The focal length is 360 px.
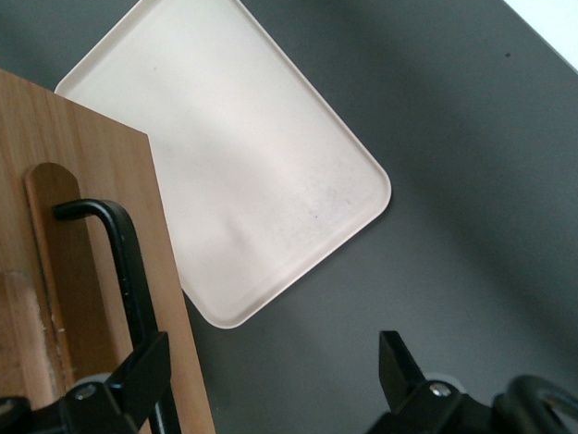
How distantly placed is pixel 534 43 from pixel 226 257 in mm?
407

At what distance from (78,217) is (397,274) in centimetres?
31.8

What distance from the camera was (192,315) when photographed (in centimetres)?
44.3

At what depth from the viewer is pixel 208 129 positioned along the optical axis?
1.414ft

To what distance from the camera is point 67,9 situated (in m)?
0.463

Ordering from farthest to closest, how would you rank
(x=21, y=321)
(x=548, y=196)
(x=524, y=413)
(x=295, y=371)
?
(x=295, y=371) > (x=548, y=196) > (x=21, y=321) > (x=524, y=413)

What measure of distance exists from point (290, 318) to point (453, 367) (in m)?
0.187

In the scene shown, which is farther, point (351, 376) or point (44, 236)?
point (351, 376)

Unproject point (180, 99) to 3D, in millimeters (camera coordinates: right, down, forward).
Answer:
(-133, -144, 437)

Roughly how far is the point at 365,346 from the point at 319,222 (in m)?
0.151

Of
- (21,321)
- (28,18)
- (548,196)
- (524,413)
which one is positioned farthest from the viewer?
(28,18)

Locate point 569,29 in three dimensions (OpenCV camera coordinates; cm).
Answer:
(28.5, -19.1, 35.6)

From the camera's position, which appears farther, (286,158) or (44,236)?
(286,158)

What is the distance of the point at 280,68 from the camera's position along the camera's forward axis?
413 millimetres

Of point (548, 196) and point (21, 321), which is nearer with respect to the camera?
point (21, 321)

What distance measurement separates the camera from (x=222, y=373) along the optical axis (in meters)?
0.438

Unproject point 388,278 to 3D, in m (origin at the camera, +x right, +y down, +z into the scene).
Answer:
(0.112, 0.068, 0.398)

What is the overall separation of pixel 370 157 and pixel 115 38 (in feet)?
1.158

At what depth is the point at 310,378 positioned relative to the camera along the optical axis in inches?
16.43

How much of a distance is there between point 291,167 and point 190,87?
0.160 meters

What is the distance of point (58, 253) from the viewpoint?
6.82 inches

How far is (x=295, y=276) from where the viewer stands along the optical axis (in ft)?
1.362

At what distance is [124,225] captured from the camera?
0.190m
